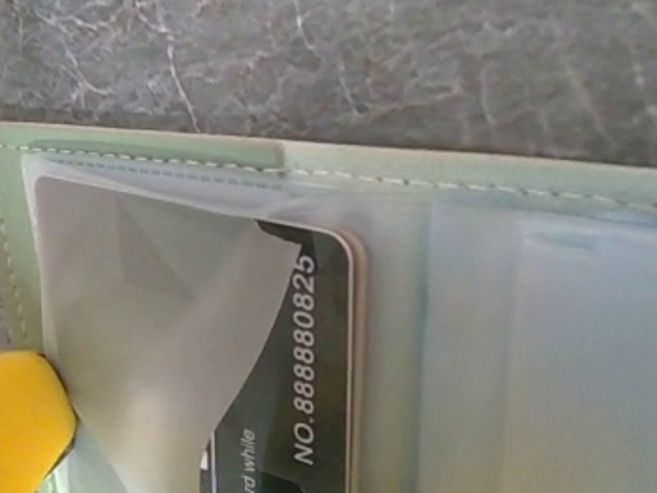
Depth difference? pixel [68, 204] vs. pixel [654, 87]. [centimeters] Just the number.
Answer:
4.0
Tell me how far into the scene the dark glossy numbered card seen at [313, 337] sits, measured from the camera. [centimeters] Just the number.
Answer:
8.8
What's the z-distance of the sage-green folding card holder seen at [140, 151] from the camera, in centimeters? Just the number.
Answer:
10.0
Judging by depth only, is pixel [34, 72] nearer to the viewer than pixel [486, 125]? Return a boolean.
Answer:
false
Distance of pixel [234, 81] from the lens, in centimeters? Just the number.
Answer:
8.9
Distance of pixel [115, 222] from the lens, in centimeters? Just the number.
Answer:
10.3
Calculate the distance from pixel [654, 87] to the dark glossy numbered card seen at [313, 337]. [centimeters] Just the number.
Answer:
4.4
